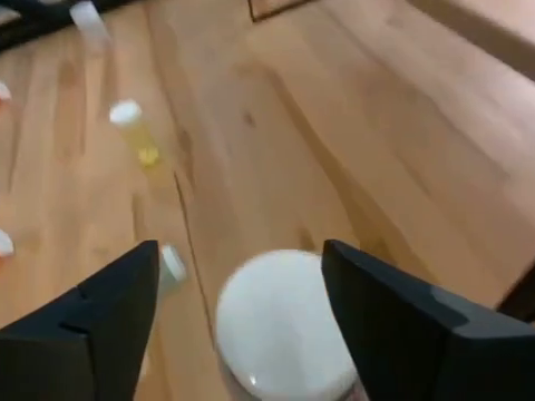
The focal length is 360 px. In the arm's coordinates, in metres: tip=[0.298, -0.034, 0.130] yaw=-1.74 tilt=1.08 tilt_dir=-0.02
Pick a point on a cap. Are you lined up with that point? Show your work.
Cap: pixel (284, 326)
Spot straight below the gripper: (294, 373)
Error right in the picture ~ -0.002 m
Error up in the picture ~ 0.027 m
Picture right, in the arm's axes = (cos(yaw), sin(yaw)) = (cos(-1.74), sin(-1.74)) = (-0.168, -0.986)
Picture up, in the arm's axes = (-sin(yaw), cos(yaw)) = (0.986, -0.168)
Move = error right * picture right + error up * picture up = -0.002 * (-0.168, -0.986) + 0.027 * (0.986, -0.168) = (0.027, -0.003) m
New position = tip + move = (0.298, -0.034) + (0.027, -0.003) = (0.325, -0.037) m
Distance to move = sqrt(0.027**2 + (-0.003)**2) = 0.027 m
Lined up (within 0.02 m)? 0.027 >= 0.02, so no
